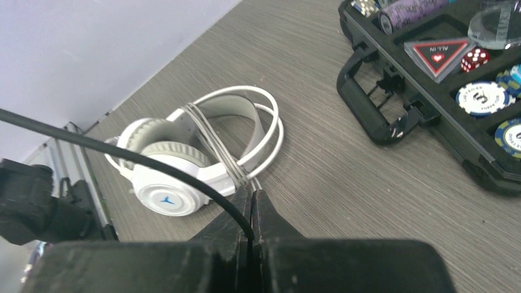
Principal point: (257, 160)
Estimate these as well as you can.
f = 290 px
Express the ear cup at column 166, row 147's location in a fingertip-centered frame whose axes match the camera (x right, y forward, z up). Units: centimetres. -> -10.2, 18.3, 3.3
